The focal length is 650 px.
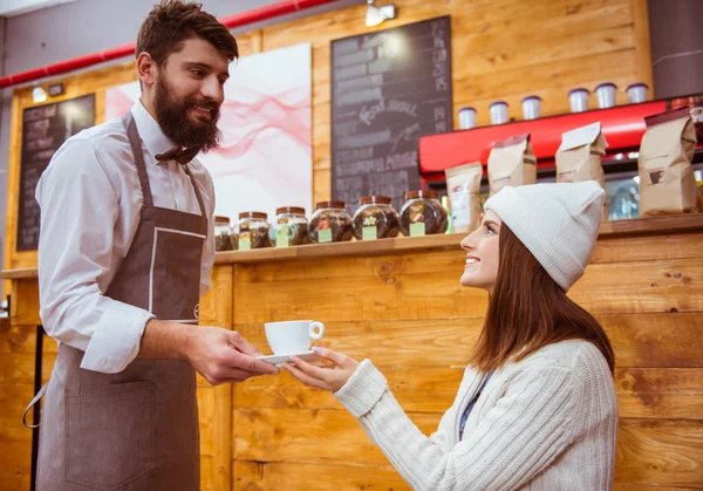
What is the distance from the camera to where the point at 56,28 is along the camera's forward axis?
585 centimetres

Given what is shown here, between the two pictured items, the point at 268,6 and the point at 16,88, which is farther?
the point at 16,88

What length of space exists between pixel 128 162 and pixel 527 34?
3.29 metres

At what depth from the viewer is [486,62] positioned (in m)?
4.22

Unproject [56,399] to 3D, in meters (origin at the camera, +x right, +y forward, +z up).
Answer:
(-0.65, 1.44, -0.34)

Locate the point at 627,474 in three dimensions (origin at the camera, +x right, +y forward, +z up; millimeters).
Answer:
(739, 1753, -612)

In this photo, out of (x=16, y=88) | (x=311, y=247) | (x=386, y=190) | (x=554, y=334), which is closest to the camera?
(x=554, y=334)

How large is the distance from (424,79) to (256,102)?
1.34m

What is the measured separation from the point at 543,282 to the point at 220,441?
1.34 metres

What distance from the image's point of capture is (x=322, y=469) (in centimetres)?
212

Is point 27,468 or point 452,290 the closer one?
point 452,290

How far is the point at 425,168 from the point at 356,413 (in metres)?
2.33

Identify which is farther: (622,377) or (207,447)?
(207,447)

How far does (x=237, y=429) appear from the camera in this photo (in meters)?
2.27

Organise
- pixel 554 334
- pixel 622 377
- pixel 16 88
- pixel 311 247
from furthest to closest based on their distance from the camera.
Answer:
1. pixel 16 88
2. pixel 311 247
3. pixel 622 377
4. pixel 554 334

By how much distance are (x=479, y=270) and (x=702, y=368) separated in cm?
74

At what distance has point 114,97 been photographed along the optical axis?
5.49m

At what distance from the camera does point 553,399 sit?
120 cm

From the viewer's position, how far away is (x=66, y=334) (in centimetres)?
133

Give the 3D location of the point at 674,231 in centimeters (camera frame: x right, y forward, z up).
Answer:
(89, 181, 4)

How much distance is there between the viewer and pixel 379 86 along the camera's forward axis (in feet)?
14.7

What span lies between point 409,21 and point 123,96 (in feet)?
8.24

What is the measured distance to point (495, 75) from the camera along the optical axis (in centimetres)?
420
